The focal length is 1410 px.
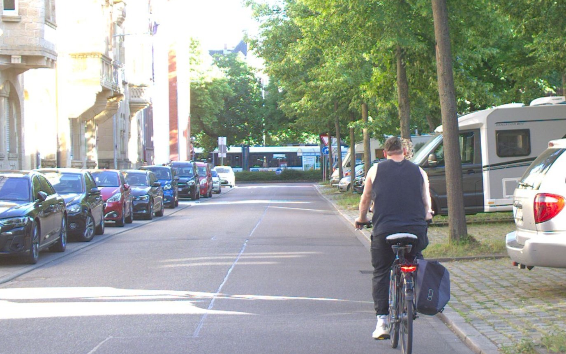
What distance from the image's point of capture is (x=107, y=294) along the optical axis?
646 inches

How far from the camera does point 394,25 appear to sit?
35.4 m

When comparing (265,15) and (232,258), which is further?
(265,15)

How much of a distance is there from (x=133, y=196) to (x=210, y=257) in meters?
13.7

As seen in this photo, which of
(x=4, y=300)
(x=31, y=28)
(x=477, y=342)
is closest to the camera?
(x=477, y=342)

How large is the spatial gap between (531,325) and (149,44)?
56826 millimetres

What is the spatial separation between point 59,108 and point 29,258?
25398mm

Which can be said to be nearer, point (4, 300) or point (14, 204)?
point (4, 300)

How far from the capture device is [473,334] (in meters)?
12.6

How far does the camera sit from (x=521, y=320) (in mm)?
13135

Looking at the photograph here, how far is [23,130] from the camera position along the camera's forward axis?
131 ft

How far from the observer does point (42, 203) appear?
75.0 feet

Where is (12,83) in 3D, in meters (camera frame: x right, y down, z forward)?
(-7.17, -2.46, 37.47)

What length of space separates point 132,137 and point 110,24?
15311mm

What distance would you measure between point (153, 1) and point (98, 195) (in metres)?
40.4

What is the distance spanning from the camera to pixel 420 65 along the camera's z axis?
37.3 m

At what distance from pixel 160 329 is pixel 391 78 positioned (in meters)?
25.2

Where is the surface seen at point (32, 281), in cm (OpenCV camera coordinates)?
(-342, 141, 1924)

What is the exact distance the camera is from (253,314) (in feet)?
45.6

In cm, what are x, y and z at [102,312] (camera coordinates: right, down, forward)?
(-181, 135, 1415)

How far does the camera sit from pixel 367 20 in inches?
1335

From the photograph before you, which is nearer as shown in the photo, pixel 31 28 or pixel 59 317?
pixel 59 317

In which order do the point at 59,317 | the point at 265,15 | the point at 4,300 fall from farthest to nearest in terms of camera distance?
the point at 265,15
the point at 4,300
the point at 59,317
